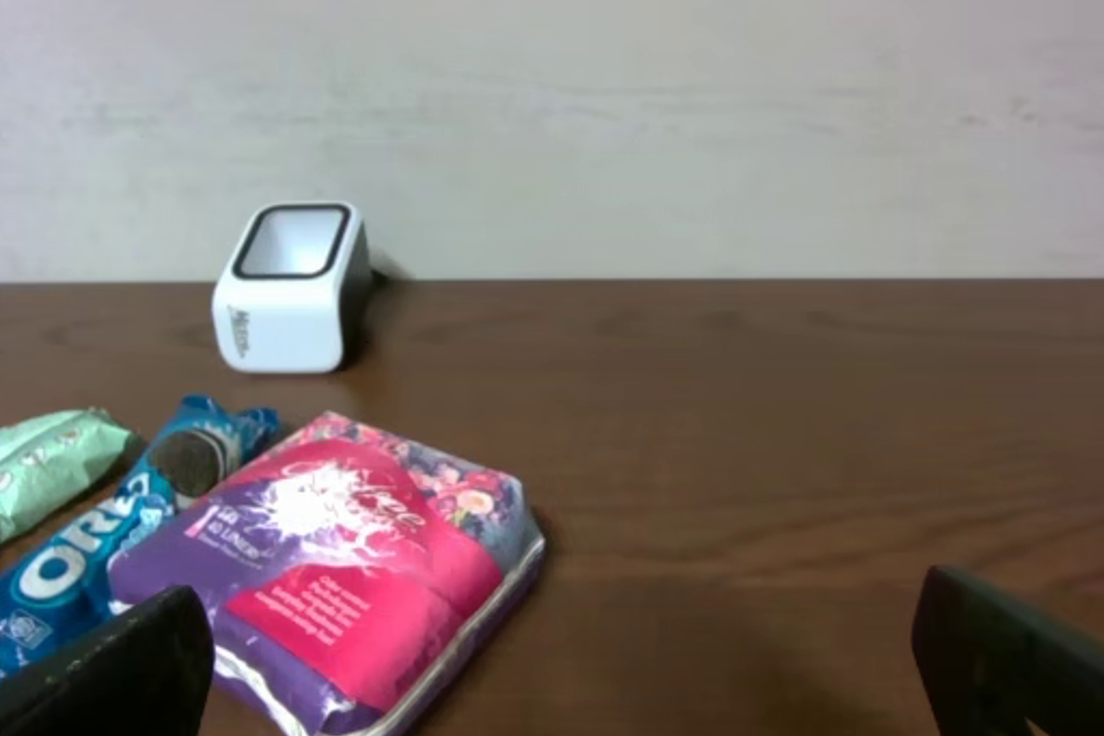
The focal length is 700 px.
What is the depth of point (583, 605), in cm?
30.5
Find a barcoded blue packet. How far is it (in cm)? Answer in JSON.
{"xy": [39, 605], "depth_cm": 27.5}
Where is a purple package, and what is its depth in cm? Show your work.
Position in the image: (354, 553)
Endpoints: (228, 688), (426, 448)
Size in the image = √((426 - 228)² + (688 - 448)²) = 311 px
True size ≈ 11.9 cm
Distance from the camera = focal length · true size / size in the image = 700 · 11.9 / 311 = 26.8 cm
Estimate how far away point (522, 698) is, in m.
0.267
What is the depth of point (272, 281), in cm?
46.1
